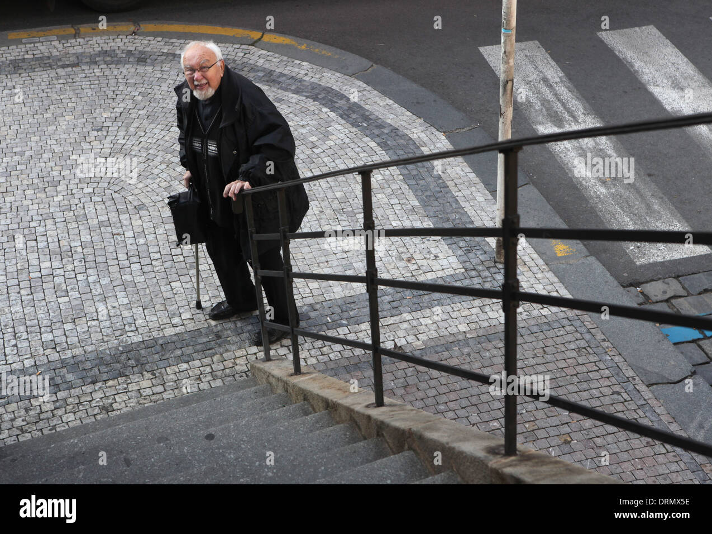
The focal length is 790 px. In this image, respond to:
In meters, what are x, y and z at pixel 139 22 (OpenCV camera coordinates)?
(-2.86, -3.24, 10.52)

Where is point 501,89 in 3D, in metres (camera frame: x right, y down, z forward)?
(1.18, -1.44, 6.46)

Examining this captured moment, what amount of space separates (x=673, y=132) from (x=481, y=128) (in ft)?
6.75

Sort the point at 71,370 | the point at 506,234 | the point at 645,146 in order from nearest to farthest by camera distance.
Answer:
the point at 506,234, the point at 71,370, the point at 645,146

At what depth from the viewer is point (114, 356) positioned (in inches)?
223

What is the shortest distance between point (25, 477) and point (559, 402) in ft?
9.10

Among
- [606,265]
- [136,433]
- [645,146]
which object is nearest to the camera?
[136,433]

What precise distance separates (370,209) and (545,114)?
607 centimetres

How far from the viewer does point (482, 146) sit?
2.50 meters

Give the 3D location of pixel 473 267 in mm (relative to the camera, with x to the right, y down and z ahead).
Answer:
(965, 7, 6545)

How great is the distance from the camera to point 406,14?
1089cm

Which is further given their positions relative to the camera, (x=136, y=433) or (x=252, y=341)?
(x=252, y=341)

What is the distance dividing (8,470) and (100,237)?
296cm

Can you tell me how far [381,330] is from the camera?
5934mm

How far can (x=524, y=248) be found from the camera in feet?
22.5

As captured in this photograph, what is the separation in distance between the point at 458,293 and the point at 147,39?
8.30 m

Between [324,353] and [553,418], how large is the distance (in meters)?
1.67

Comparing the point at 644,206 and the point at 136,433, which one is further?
the point at 644,206

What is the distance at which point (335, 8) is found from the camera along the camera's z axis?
36.1ft

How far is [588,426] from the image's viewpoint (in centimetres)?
505

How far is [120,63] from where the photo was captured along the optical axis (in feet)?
31.1

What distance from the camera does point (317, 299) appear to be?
20.6ft

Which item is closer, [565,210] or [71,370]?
[71,370]
